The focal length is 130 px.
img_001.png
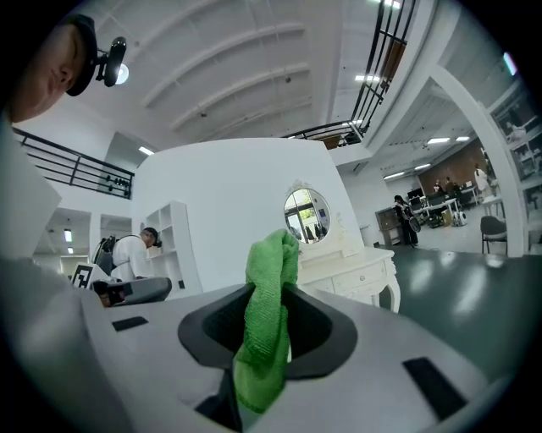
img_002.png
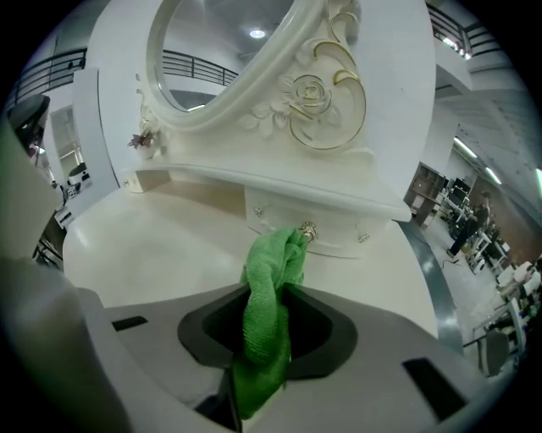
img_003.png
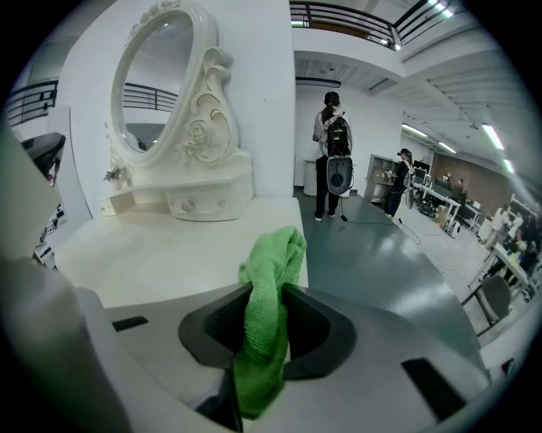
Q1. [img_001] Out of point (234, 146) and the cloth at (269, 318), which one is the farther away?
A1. point (234, 146)

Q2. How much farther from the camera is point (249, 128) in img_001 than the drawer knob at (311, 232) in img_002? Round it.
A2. 15 ft

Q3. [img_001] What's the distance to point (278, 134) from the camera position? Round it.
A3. 17 ft

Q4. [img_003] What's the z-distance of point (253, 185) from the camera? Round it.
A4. 1 ft

